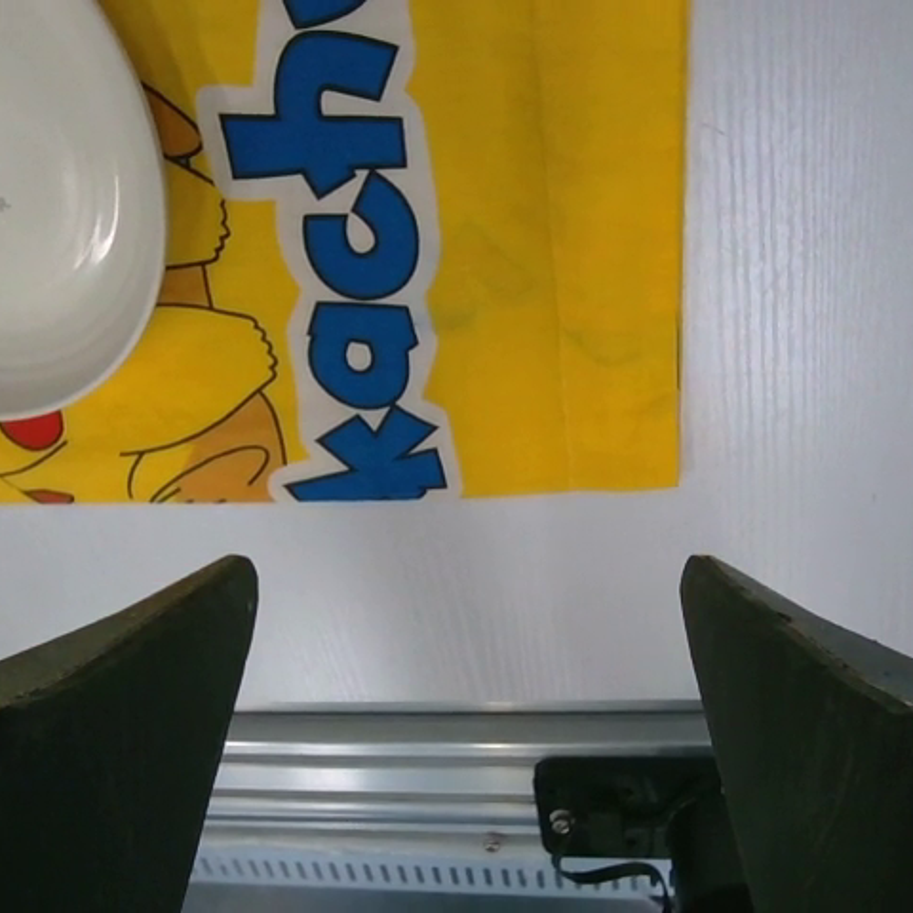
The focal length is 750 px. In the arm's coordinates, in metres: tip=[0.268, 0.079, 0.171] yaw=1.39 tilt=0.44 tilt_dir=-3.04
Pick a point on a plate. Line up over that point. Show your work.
Plate: at (21, 227)
Going straight down, the gripper lands at: (524, 341)
Offset right in the image ≈ -0.197 m
Offset up in the image ≈ 0.039 m
Image right, in the arm's axes = (cos(yaw), sin(yaw)) = (cos(1.39), sin(1.39)) = (0.180, 0.984)
Image up, in the arm's axes = (-sin(yaw), cos(yaw)) = (-0.984, 0.180)
Move = offset right × image right + offset up × image up = -0.197 × (0.180, 0.984) + 0.039 × (-0.984, 0.180) = (-0.074, -0.187) m
Target = tip + move = (0.268, 0.079) + (-0.074, -0.187) = (0.194, -0.108) m
Distance to move = √((-0.074)² + (-0.187)²) = 0.201 m
Lined up before moving (within 0.02 m)? 0.201 ≥ 0.02, so no
